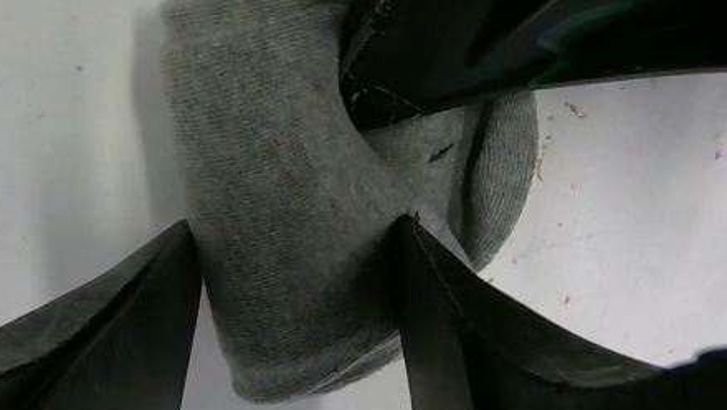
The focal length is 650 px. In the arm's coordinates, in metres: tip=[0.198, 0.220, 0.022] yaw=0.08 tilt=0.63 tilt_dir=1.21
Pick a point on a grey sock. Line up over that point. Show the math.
Grey sock: at (296, 197)
Spot straight below the gripper: (295, 234)
Gap right in the picture ≈ -0.003 m
Gap up in the picture ≈ 0.014 m
Picture right, in the arm's axes = (cos(yaw), sin(yaw)) = (cos(0.08), sin(0.08)) = (0.997, 0.080)
Picture up, in the arm's axes = (-sin(yaw), cos(yaw)) = (-0.080, 0.997)
Move = gap right · picture right + gap up · picture up = -0.003 · (0.997, 0.080) + 0.014 · (-0.080, 0.997) = (-0.004, 0.014) m
Target = tip + move = (0.198, 0.220) + (-0.004, 0.014) = (0.194, 0.234) m
Distance to move = √((-0.004)² + 0.014²) = 0.015 m
Lined up before the move (within 0.02 m)? 0.015 < 0.02, so yes
